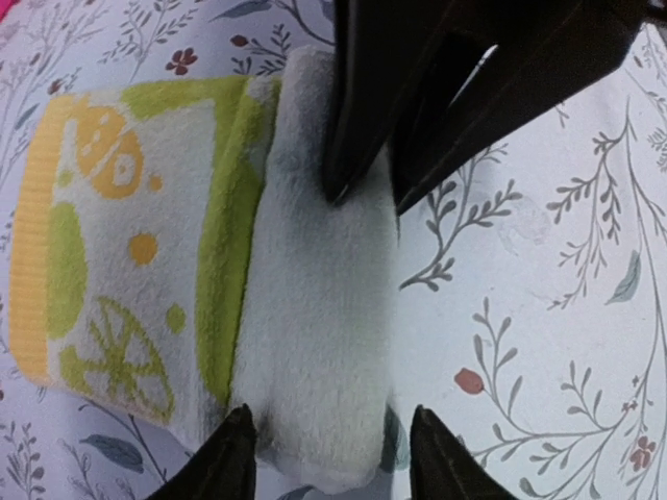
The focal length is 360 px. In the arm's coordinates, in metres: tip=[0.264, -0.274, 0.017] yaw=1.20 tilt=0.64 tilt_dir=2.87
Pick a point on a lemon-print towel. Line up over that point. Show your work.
Lemon-print towel: at (142, 188)
Spot straight below the gripper: (332, 424)
Error right in the picture ≈ -0.066 m
Error up in the picture ≈ 0.074 m
Picture right, in the arm's axes = (cos(yaw), sin(yaw)) = (cos(1.20), sin(1.20)) = (0.362, 0.932)
Picture up, in the arm's axes = (-sin(yaw), cos(yaw)) = (-0.932, 0.362)
Move = error right × picture right + error up × picture up = -0.066 × (0.362, 0.932) + 0.074 × (-0.932, 0.362) = (-0.093, -0.035) m
Target = tip + move = (0.264, -0.274) + (-0.093, -0.035) = (0.171, -0.309) m
Length of the move = √((-0.093)² + (-0.035)²) = 0.099 m
Already lined up (within 0.02 m)? 0.099 ≥ 0.02, so no
